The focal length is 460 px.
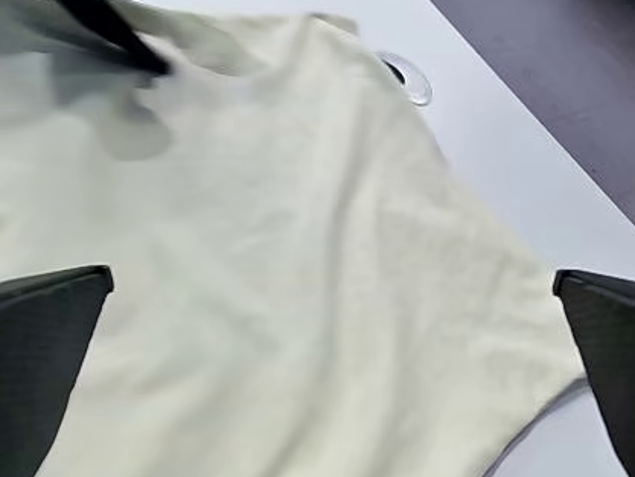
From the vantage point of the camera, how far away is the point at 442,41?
440mm

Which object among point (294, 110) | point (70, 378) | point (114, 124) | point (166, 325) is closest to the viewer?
point (70, 378)

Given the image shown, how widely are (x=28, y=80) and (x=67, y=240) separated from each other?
89 millimetres

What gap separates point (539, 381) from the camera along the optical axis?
0.248 meters

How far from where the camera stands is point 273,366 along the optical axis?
192 mm

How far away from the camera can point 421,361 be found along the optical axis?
0.224 m

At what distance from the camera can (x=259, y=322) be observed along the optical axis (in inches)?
7.91

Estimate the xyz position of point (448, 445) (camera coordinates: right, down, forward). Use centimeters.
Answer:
(5.9, 9.3, 20.4)

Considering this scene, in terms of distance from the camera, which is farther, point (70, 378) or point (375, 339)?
point (375, 339)

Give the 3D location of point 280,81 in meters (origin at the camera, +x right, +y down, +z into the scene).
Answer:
(-0.024, -0.102, 0.305)

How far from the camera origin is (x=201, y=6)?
1.030 ft

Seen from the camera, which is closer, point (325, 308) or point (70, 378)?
point (70, 378)

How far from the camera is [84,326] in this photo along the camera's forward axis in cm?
9.0

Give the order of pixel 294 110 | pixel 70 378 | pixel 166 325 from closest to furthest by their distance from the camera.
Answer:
1. pixel 70 378
2. pixel 166 325
3. pixel 294 110

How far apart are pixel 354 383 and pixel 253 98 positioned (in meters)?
0.179

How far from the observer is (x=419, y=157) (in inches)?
12.67

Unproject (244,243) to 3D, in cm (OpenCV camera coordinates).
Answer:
(-3.5, 0.2, 22.1)

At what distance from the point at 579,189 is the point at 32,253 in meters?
0.398

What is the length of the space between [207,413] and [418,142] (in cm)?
23.8

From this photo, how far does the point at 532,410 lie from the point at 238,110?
0.758ft

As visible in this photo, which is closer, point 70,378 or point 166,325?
point 70,378

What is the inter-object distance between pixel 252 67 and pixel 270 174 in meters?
0.088

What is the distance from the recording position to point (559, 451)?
0.755 feet
